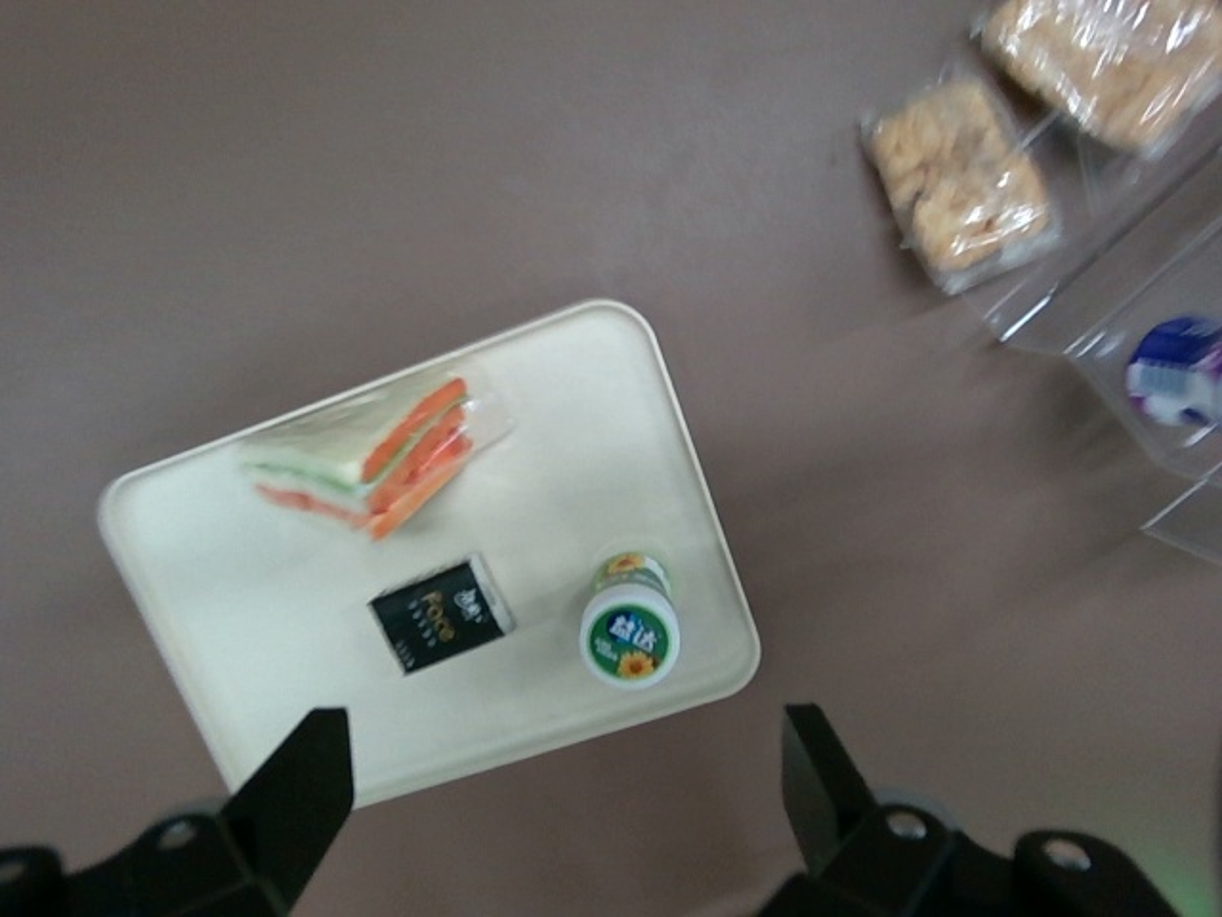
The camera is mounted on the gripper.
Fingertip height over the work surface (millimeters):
315
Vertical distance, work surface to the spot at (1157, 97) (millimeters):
47
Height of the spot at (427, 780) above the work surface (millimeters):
0
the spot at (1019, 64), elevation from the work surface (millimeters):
24
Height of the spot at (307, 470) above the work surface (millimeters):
85
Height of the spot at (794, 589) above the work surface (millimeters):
0
